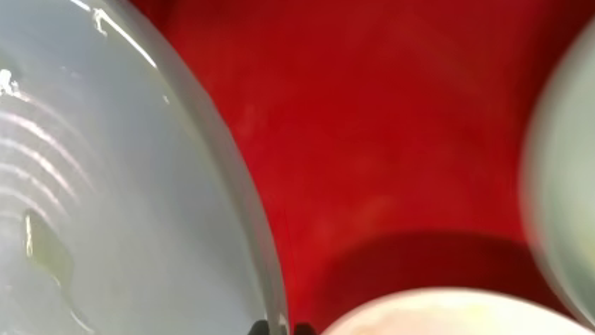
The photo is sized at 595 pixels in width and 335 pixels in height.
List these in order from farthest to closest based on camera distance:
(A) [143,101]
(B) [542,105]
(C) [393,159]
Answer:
(C) [393,159] → (B) [542,105] → (A) [143,101]

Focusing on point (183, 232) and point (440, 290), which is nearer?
point (183, 232)

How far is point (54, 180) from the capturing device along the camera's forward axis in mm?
113

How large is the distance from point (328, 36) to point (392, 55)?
0.107 feet

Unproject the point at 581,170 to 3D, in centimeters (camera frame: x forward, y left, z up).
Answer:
(18.6, -11.3, -0.1)

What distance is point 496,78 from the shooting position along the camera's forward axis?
0.652ft

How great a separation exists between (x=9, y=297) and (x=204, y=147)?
80 mm

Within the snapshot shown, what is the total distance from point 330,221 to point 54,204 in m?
0.156

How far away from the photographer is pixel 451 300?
22.4 centimetres

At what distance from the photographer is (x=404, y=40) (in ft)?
0.689

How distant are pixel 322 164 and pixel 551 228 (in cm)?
10.8

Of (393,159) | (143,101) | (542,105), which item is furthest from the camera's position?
(393,159)

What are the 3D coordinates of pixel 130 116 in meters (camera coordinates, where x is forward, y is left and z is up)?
(0.102, 0.038, 0.011)

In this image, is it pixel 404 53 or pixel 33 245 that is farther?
pixel 404 53

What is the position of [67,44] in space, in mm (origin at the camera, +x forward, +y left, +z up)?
(102, 52, 28)

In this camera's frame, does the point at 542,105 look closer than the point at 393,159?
Yes

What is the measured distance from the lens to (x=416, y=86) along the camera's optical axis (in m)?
0.213

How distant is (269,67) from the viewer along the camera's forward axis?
0.240m

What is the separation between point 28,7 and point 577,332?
0.766 feet

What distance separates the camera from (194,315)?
11.0 cm

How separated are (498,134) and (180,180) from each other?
0.153 meters

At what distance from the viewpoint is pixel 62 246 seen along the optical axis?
11.7 cm

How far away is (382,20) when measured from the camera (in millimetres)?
212
